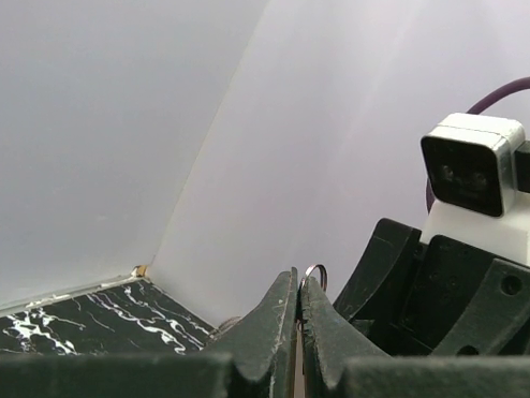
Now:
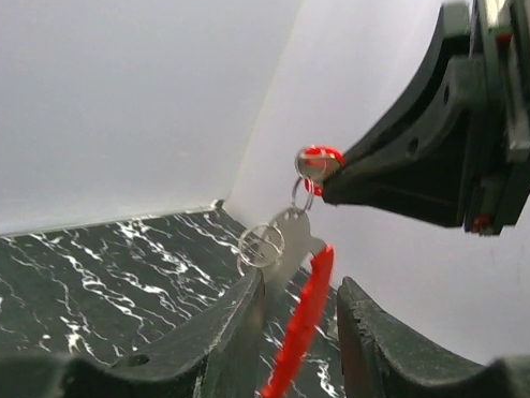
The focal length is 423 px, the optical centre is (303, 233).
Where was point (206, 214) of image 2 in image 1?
[127, 287]
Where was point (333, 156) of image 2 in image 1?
moved
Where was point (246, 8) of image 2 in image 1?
[184, 51]
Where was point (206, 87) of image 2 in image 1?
[132, 140]
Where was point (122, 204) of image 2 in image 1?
[18, 285]
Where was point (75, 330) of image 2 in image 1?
out of view
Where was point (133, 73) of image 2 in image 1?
[38, 126]
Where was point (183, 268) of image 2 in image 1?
hidden
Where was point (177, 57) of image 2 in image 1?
[98, 106]
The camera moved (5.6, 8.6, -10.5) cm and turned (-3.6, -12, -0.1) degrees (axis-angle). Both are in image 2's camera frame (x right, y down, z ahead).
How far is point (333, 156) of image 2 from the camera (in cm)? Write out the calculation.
Same point in image 1: it moved, so can't triangulate
Depth ≈ 22.6 cm
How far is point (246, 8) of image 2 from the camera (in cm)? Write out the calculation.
Same point in image 1: (184, 51)
Lens distortion: small
Without the rotation = (184, 51) rotated by (3.6, 12, 0.1) degrees = (274, 26)
Shift in x = 274 − 246 = 28 px
Pixels from centre = 274 − 303 = -29 px
Depth = (focal length × move right − pixels from centre × move ahead) / shift = (423 × 5.6 − (-29) × (-10.5)) / 28 = (2368.8 − 304.5) / 28 = 2064.3 / 28 = 73.7 cm
